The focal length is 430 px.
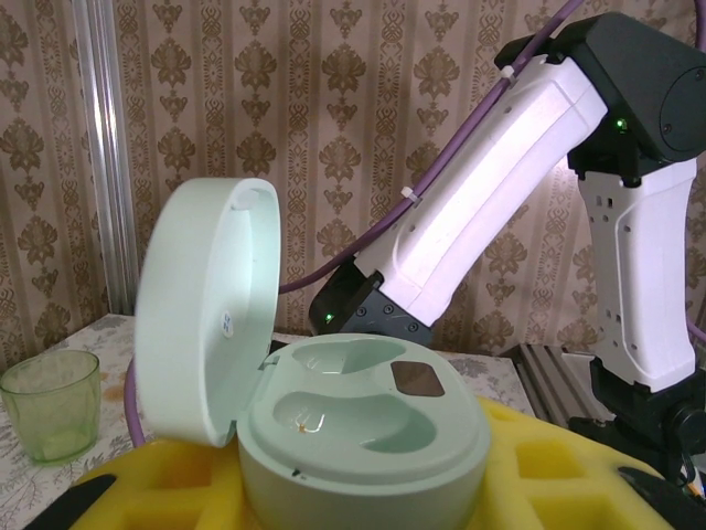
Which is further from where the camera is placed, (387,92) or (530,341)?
(530,341)

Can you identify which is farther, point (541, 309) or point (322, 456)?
point (541, 309)

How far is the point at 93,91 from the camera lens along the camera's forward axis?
68.8 cm

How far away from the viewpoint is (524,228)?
0.69 meters

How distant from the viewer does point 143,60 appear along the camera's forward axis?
0.69 m

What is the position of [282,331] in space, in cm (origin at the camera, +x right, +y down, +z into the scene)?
(-13.7, 12.2, 79.8)

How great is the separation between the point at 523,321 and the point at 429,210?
53.6 centimetres

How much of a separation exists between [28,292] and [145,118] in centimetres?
32.7

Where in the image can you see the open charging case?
[364, 443]

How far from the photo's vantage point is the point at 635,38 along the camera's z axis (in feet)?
0.81

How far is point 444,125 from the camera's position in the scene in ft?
2.18

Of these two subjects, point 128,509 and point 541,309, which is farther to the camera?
point 541,309

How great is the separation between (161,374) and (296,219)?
678 millimetres

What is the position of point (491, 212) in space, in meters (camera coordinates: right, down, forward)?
(0.087, -0.034, 0.276)

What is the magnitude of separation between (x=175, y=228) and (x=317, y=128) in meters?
0.65

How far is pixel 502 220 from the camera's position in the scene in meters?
0.28

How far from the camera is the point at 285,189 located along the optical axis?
2.373 feet

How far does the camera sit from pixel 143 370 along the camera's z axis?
67 mm
